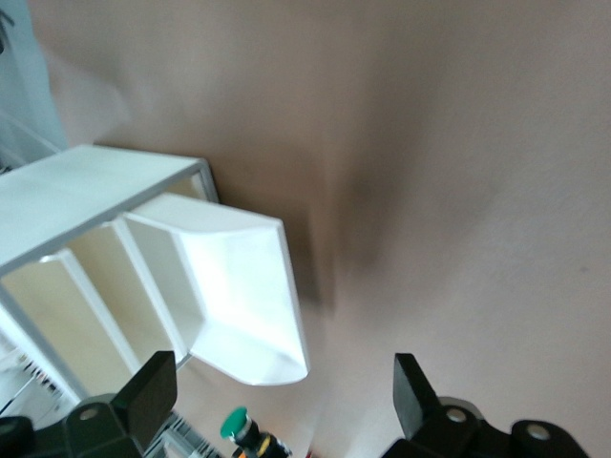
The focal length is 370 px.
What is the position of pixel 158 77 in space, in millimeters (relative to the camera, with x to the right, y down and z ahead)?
(-209, -215, 509)

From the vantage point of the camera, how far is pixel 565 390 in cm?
38.6

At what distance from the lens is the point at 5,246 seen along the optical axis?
380mm

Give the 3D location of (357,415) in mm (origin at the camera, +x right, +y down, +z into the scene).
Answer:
(89, 331, 668)

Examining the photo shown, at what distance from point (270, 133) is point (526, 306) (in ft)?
1.095

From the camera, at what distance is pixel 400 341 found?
496mm

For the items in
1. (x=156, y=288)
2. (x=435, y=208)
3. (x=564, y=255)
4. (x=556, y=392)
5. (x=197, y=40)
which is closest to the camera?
(x=564, y=255)

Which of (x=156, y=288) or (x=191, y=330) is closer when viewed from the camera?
(x=156, y=288)

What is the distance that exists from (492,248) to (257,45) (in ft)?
1.039

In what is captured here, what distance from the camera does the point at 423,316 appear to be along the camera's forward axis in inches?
17.73

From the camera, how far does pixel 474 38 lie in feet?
0.906

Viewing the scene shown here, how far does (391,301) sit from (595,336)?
20.5cm

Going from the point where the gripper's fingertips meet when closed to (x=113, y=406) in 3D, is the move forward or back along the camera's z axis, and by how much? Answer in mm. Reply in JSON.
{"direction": "back", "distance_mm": 50}

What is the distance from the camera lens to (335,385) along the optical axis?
0.659 metres

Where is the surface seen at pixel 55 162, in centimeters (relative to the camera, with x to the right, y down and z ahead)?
(-43.3, -12.1, 62.9)

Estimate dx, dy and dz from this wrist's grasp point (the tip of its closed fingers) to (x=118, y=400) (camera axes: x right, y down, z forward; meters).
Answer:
(-0.050, -0.009, -0.048)

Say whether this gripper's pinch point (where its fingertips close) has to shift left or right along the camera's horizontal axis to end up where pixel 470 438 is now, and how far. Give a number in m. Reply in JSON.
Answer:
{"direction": "right", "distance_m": 0.052}

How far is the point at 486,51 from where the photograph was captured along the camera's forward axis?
0.276m

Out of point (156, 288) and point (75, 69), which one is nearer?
point (156, 288)

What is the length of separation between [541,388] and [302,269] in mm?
322

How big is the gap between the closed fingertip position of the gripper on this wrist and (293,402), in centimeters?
70.4

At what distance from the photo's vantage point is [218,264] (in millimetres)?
538

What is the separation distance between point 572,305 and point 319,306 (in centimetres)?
32.5

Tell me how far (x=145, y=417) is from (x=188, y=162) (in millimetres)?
445

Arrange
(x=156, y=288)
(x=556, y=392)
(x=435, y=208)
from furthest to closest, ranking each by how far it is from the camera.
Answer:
(x=156, y=288)
(x=556, y=392)
(x=435, y=208)

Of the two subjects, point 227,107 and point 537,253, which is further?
point 227,107

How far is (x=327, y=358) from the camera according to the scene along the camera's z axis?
627 millimetres
